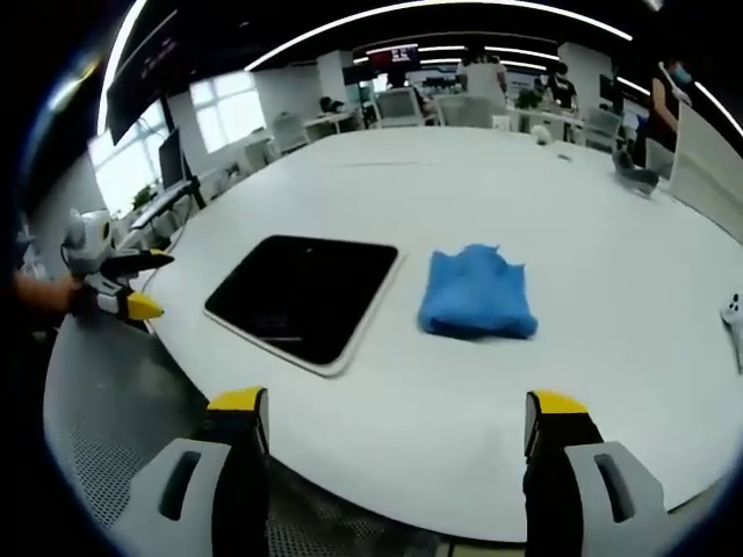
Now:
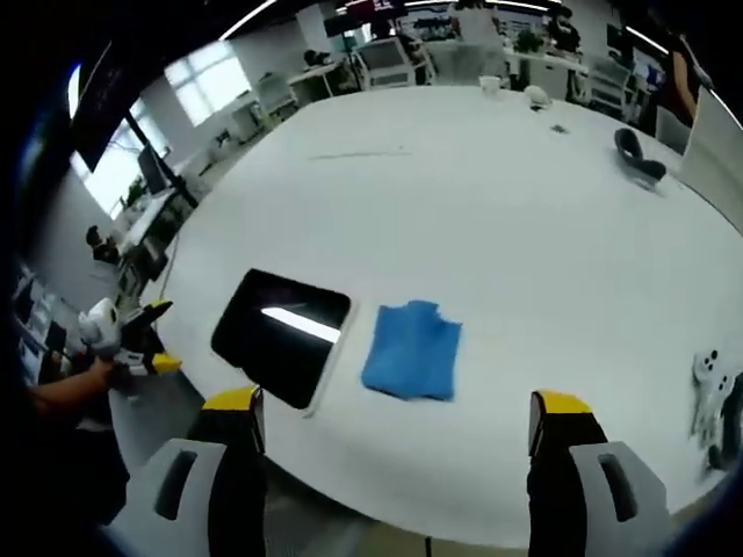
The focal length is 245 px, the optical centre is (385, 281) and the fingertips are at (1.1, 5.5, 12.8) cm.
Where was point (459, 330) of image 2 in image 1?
[522, 271]
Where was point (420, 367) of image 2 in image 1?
[494, 297]
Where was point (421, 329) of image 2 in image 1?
[485, 268]
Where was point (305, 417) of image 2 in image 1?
[333, 375]
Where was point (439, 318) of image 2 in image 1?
[501, 259]
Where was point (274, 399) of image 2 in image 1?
[285, 356]
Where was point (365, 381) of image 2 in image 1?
[424, 318]
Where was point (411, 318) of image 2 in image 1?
[471, 260]
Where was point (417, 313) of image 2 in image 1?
[477, 255]
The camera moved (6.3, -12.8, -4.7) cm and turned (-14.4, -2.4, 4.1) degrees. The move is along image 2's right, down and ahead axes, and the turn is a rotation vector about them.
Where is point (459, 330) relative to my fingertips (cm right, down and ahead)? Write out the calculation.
Same point in image 1: (522, 271)
Lens distortion: large, but it has little effect on this depth
Corrected for the turn = (522, 271) rotated by (14.4, 2.4, -4.1) degrees = (540, 195)
Disparity in y = 195 − 330 = -135 px
Pixels from centre = 195 − 281 = -86 px
Depth = (focal length × move down − pixels from centre × move ahead) / disparity = (245 × (-12.8) − (-86) × (-4.7)) / (-135) = (-3136 − 404.2) / (-135) = -3540.2 / (-135) = 26.2 cm
Right of the camera ≈ 8.2 cm
Down from the camera ≈ 5.5 cm
From the fingertips = (right, down, depth) − fingertips = (8.2, 5.5, 26.2) − (1.1, 5.5, 12.8) = (7.1, 0.0, 13.4) cm
Between the fingers? no
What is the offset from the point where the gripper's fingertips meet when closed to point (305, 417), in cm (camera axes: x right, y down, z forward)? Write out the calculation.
Same point in image 1: (333, 375)
Lens distortion: too large to triangulate
Estimated depth ≈ 24.6 cm
Right of the camera ≈ -9.4 cm
Down from the camera ≈ 16.1 cm
From the fingertips = (right, down, depth) − fingertips = (-9.4, 16.1, 24.6) − (1.1, 5.5, 12.8) = (-10.5, 10.6, 11.8) cm
Between the fingers? no
